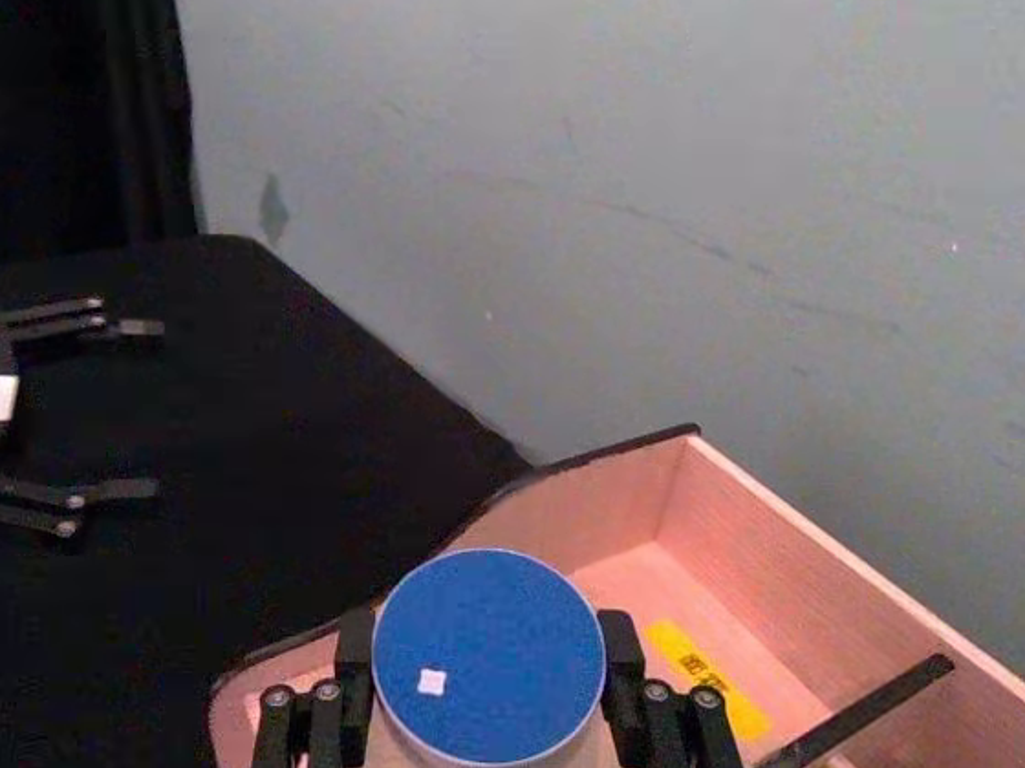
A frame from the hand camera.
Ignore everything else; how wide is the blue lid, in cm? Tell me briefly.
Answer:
About 4.5 cm.
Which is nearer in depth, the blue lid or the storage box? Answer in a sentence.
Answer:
I'd say the blue lid.
